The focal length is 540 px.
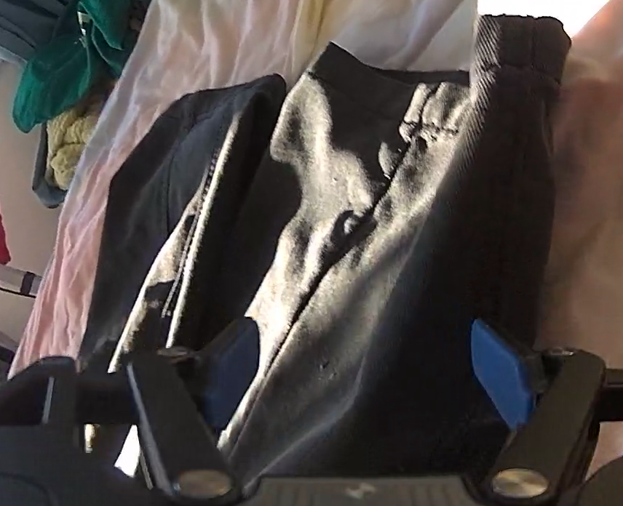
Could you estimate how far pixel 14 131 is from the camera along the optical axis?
163.5 cm

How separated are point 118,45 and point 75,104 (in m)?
0.27

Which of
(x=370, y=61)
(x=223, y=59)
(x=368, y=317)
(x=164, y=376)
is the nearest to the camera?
(x=164, y=376)

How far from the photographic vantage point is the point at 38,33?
1.47m

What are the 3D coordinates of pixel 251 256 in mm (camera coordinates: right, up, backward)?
(-37, -2, -338)

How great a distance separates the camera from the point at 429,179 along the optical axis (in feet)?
0.79

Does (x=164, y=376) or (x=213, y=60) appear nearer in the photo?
(x=164, y=376)

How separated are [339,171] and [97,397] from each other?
218 mm

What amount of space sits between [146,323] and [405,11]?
29.0 cm

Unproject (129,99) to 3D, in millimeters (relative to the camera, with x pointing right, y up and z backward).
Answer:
(-235, 190, -645)

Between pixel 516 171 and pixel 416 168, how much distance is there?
0.09 m

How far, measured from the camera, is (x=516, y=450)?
0.213ft

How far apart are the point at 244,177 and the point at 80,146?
1255 mm

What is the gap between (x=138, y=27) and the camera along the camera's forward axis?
50.26 inches

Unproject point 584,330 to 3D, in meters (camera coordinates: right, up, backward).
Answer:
(0.098, -0.030, -0.177)

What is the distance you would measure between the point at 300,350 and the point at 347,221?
68 millimetres

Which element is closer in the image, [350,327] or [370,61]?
[350,327]

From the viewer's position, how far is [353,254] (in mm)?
257

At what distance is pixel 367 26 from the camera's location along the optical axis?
0.35m

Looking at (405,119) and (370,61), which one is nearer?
(405,119)

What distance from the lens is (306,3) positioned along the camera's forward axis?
410mm

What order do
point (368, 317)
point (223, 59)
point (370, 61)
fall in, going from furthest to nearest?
point (223, 59), point (370, 61), point (368, 317)

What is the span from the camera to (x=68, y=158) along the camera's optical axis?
144.5 centimetres
